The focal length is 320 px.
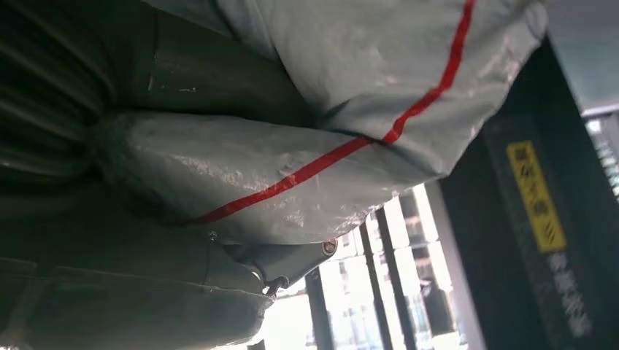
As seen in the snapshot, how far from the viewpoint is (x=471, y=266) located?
0.243 metres

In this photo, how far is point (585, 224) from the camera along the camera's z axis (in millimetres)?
246

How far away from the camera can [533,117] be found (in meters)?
0.270

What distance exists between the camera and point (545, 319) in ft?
0.754

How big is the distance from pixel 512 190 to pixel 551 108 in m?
0.085

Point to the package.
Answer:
[350, 102]

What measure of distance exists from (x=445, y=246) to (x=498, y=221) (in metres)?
0.047

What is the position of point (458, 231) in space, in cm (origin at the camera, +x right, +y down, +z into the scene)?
(12.0, 4.2, 25.1)

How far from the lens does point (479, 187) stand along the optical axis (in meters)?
0.259

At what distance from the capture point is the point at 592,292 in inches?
9.17

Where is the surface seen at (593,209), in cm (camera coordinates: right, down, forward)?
(22.7, 2.4, 24.8)

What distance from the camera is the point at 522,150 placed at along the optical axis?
10.38 inches

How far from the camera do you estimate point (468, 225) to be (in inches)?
9.92

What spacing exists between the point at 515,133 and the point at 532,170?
3.4 centimetres

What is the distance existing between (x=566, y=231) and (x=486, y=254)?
66 millimetres
